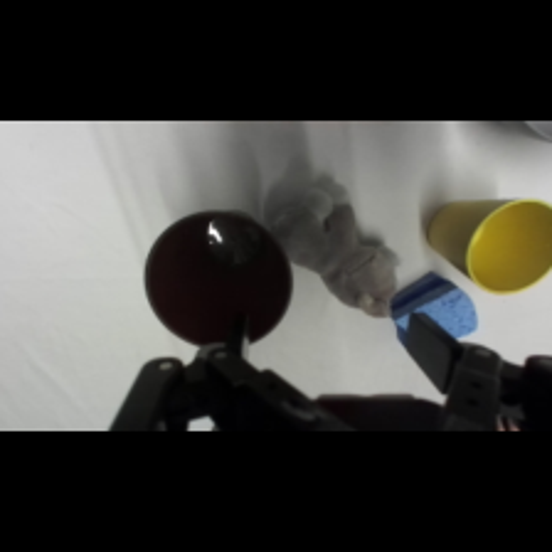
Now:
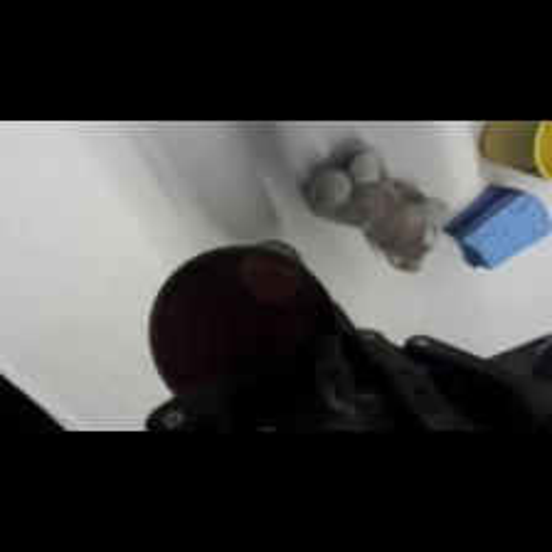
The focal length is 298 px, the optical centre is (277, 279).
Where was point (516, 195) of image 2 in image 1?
[450, 288]
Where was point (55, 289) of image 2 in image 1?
out of view
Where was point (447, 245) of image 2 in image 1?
[383, 318]
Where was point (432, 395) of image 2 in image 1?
on the gripper
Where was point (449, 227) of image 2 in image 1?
[387, 303]
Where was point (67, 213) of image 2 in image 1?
out of view
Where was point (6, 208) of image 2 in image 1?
out of view
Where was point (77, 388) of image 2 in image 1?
out of view
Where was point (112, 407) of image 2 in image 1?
out of view
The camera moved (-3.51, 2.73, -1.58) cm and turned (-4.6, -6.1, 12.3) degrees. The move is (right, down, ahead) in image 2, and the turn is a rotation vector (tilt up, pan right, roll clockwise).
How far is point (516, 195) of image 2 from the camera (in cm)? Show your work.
Same point in image 1: (450, 288)
Lens distortion: small
With the camera's turn undone = (450, 288) rotated by (4.6, 6.1, -12.3) degrees = (491, 220)
Parallax in x = 491 - 516 = -25 px
Pixels from centre = 491 - 277 = 214 px
Depth = (focal length * move right - pixels from centre * move ahead) / parallax = (298 * (-3.51) - 214 * (-1.58)) / (-25) = (-1045.98 - (-338.12)) / (-25) = -707.86 / (-25) = 28.3 cm
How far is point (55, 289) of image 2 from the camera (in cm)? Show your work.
Same point in image 1: out of view, so can't triangulate
Estimated depth ≈ 35.7 cm
